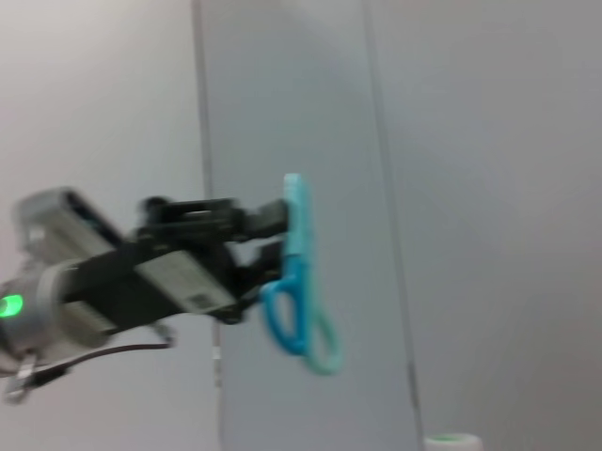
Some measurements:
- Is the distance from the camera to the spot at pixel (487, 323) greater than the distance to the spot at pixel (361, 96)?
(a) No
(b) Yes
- a
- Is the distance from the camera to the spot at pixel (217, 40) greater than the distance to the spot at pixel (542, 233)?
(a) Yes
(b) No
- a
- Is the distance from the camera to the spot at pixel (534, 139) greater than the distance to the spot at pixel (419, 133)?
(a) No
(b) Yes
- a
